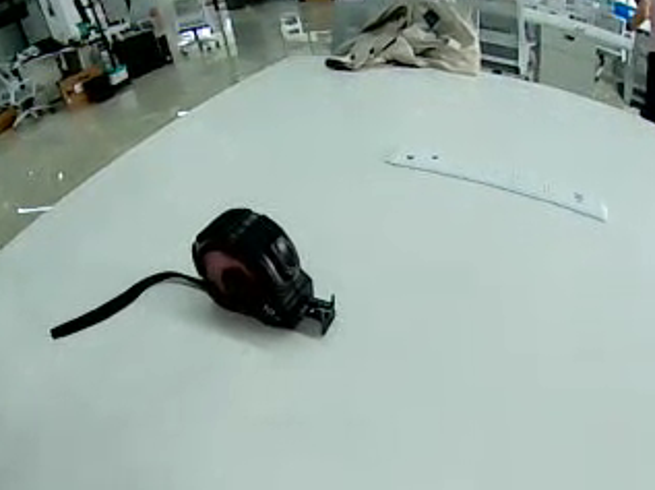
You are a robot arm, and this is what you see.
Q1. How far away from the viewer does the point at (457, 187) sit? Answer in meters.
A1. I'd estimate 0.518 m.

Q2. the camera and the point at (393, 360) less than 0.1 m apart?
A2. No

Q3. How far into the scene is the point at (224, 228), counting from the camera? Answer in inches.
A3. It's about 12.5 in away.

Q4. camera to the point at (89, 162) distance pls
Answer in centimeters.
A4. The point at (89, 162) sits about 263.1 cm away.

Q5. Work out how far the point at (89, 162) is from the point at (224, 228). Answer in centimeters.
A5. My estimate is 281.2 cm.

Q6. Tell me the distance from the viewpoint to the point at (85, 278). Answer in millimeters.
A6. About 425 mm from the camera.

